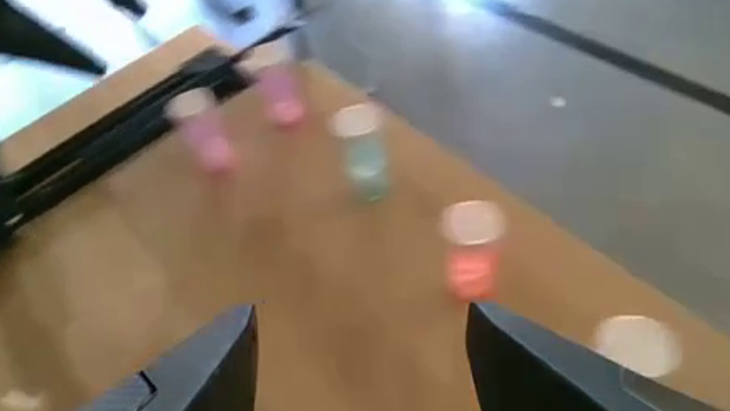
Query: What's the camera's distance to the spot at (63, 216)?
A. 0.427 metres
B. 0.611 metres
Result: B
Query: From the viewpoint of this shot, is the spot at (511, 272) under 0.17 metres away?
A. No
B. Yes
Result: A
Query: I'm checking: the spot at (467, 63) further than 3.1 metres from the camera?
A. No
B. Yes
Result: A
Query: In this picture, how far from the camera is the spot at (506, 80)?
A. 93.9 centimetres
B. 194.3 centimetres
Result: B
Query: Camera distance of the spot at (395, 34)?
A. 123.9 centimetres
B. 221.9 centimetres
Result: B
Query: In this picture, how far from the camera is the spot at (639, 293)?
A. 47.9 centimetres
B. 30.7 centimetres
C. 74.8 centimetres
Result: B
